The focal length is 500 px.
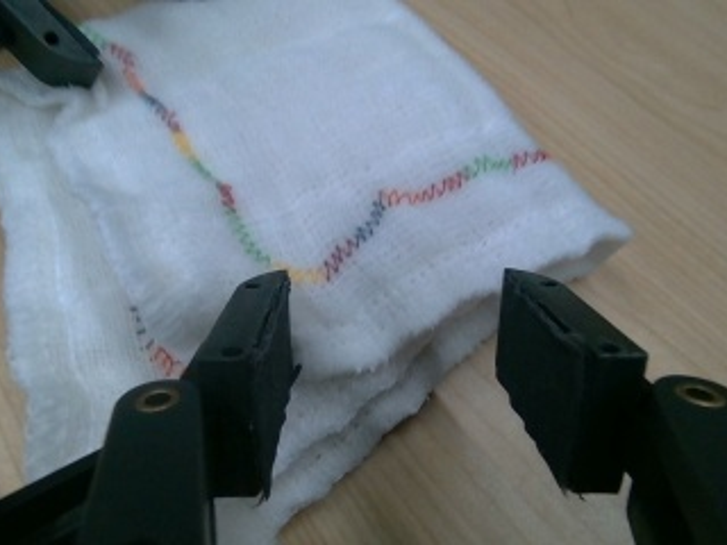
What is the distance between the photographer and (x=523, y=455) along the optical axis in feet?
0.40

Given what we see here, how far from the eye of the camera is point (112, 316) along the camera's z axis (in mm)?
99

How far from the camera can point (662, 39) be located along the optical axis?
201 mm

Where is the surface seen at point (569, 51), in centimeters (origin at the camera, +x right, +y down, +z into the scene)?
(8.0, -8.7, 19.3)

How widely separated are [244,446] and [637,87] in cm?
19.3

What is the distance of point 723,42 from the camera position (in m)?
0.20

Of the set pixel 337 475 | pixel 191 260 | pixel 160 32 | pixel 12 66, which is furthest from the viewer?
pixel 12 66

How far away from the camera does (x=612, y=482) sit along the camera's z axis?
7.2 cm

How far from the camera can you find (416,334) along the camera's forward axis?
0.10m

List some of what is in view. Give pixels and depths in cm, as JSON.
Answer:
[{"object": "cloth", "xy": [328, 137], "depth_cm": 12.1}]

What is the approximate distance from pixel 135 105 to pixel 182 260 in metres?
0.06

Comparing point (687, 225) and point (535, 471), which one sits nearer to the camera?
point (535, 471)

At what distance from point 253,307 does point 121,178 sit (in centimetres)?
4.8

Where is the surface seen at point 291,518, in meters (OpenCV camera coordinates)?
(-0.016, 0.055, 0.110)

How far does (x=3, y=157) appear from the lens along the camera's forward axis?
13.6 cm

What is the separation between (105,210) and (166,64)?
62 mm

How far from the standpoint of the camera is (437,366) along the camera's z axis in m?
0.12
